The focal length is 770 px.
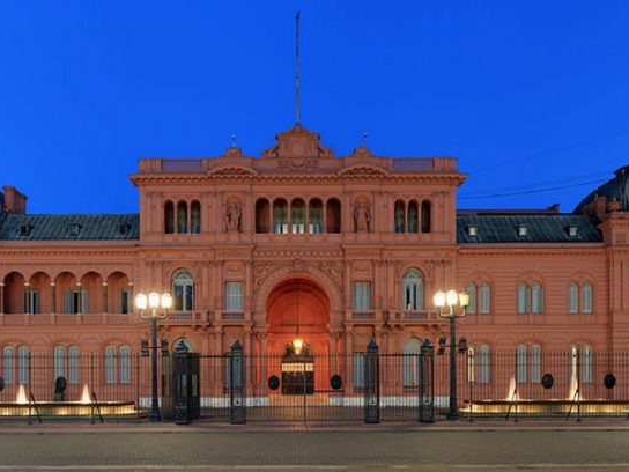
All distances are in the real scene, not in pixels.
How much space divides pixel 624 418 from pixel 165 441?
21.2 m

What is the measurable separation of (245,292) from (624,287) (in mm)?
26085

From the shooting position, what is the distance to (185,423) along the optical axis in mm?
33221

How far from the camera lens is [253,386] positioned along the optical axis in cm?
4954

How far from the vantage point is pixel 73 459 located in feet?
78.3

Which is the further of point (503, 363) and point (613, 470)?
point (503, 363)

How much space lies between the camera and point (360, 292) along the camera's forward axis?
52.5 metres

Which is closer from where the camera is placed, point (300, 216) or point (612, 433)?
point (612, 433)

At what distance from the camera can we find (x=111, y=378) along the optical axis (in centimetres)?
5290

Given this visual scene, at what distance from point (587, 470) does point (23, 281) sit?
143 feet

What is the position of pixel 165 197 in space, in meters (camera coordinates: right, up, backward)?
(-10.13, 2.64, -52.35)

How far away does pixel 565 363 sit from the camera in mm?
53375

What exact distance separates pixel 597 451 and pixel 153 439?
15621mm

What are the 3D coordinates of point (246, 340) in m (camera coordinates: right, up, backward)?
(-4.55, -7.03, -51.60)

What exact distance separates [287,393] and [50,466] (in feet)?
109

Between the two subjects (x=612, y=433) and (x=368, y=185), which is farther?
(x=368, y=185)

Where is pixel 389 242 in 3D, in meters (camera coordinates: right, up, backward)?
(5.06, -0.43, -52.18)

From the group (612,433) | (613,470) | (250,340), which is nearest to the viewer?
(613,470)

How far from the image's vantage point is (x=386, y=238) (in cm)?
5225

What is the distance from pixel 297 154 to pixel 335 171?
9.55ft

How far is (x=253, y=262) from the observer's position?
52104 mm

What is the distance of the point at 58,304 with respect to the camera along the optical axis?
5437 cm

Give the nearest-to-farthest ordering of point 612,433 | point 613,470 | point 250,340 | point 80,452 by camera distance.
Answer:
point 613,470 → point 80,452 → point 612,433 → point 250,340
